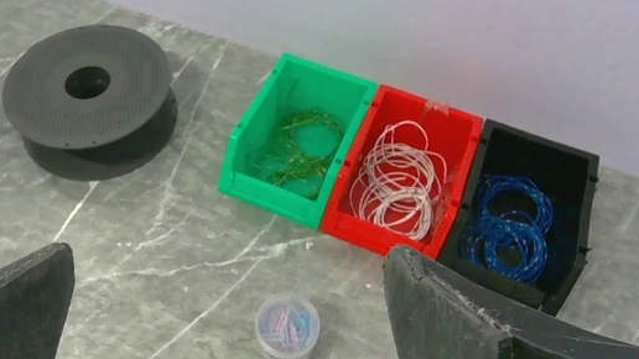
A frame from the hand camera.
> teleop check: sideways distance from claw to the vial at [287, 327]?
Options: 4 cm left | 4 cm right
4 cm right
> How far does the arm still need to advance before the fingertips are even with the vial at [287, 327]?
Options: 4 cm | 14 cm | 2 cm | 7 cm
14 cm
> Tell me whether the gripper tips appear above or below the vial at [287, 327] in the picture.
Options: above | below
above
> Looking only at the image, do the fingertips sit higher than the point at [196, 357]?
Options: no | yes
yes
